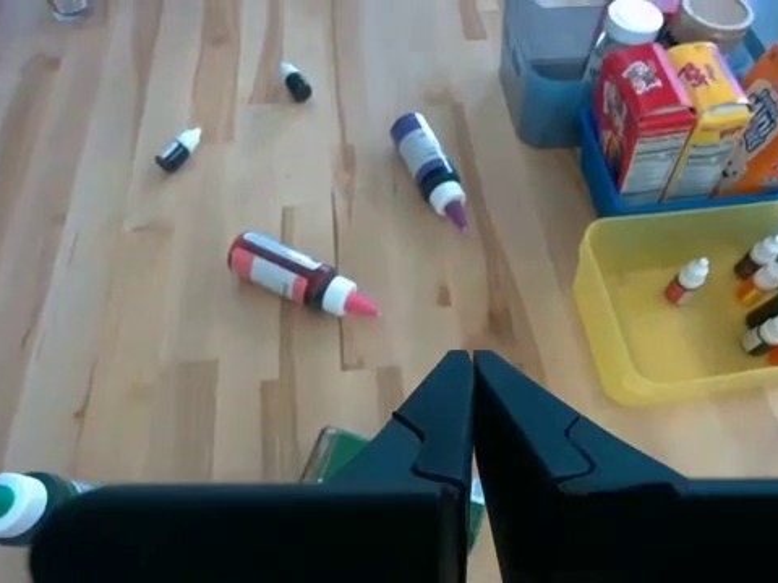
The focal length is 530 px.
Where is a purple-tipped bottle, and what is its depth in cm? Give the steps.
Pixel: (422, 153)
Endpoints: (415, 182), (451, 163)
Size in the image = sqrt((451 - 415)^2 + (182 - 163)^2) = 41 px
Physical size ≈ 3.3 cm
Distance = focal length * physical size / size in the image = 530 * 3.3 / 41 = 42.7 cm
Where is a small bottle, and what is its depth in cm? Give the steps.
Pixel: (691, 276)
Endpoints: (668, 300), (707, 261)
Size in the image = sqrt((707 - 668)^2 + (300 - 261)^2) = 55 px
Physical size ≈ 4.3 cm
Distance = focal length * physical size / size in the image = 530 * 4.3 / 55 = 41.4 cm
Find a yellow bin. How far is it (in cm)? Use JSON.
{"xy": [670, 357], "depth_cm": 39.3}
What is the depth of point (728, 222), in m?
0.395
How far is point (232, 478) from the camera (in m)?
0.341
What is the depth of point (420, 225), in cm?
44.2
